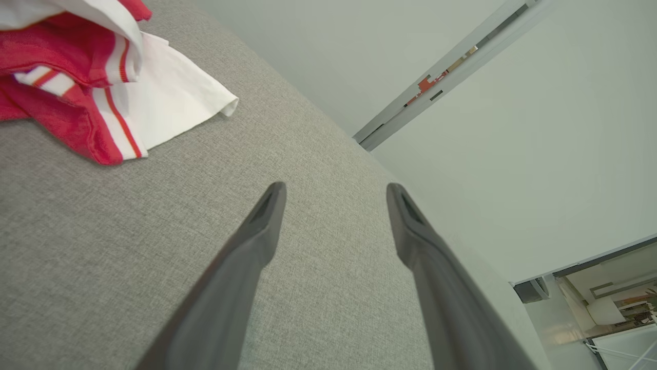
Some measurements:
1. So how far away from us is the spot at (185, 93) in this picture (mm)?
208 mm
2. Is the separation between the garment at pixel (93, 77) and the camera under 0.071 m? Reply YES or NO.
NO
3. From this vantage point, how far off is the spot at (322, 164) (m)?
0.31 m
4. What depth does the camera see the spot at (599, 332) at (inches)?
108 in
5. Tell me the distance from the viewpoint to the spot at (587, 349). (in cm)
250 cm
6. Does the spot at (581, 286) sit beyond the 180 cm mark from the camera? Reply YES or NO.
YES
